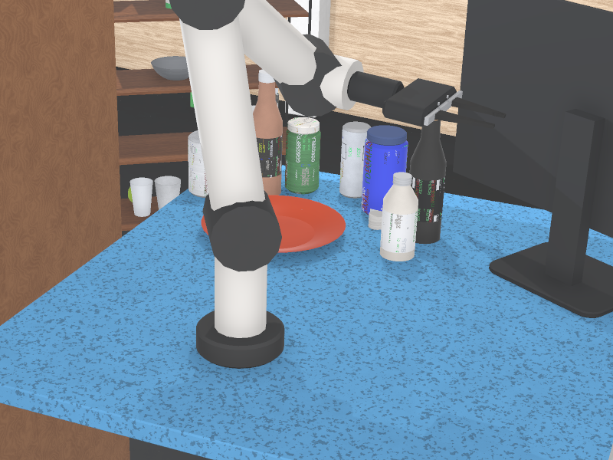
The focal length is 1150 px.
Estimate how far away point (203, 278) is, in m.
1.796
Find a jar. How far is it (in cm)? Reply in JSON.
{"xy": [381, 163], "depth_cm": 199.1}
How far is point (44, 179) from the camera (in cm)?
216.7
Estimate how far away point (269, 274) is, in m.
1.816
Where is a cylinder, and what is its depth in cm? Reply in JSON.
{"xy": [375, 220], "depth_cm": 198.5}
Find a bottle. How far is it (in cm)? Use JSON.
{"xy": [269, 134], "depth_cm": 206.0}
